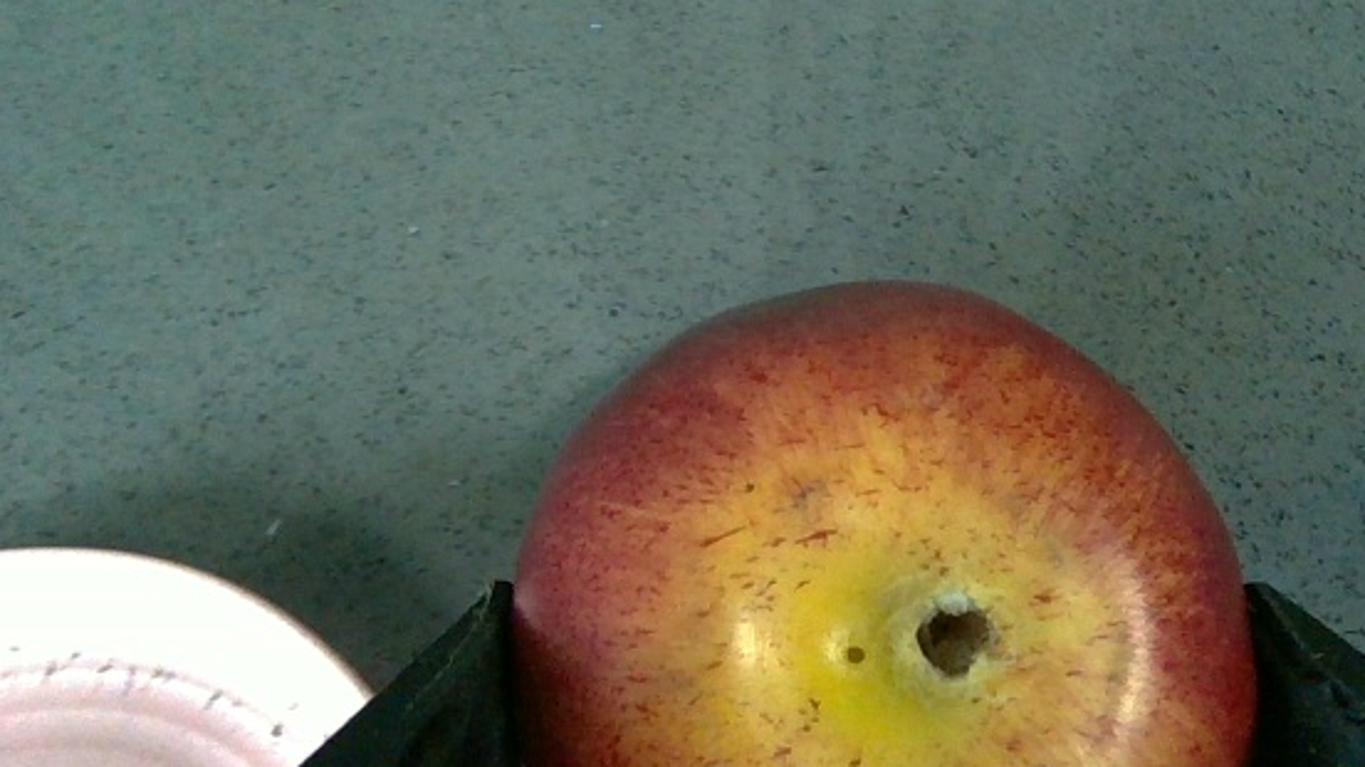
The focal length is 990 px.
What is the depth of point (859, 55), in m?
0.344
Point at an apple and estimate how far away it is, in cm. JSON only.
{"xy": [886, 684], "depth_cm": 7.7}
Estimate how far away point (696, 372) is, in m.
0.089
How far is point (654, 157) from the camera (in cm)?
31.9
